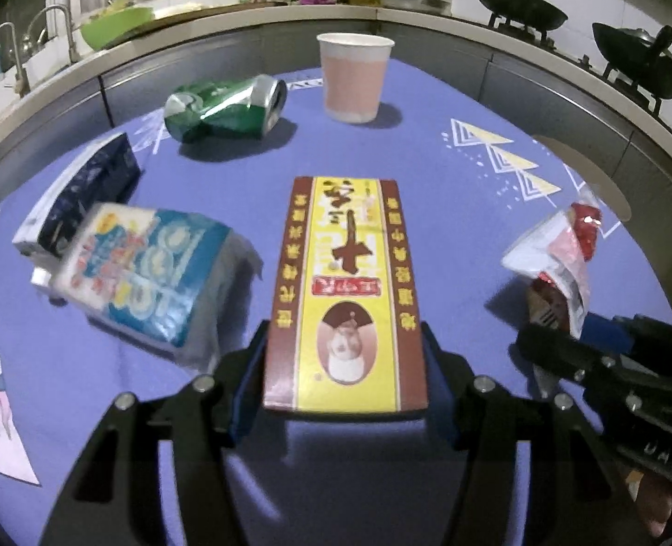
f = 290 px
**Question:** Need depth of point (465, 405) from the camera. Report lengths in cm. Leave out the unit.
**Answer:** 7.1

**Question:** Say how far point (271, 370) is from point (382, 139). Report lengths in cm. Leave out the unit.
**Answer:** 21.1

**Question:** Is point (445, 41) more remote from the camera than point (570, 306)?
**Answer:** yes

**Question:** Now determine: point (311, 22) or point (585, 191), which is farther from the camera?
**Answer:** point (311, 22)

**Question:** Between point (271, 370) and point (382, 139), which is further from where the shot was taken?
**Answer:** point (382, 139)

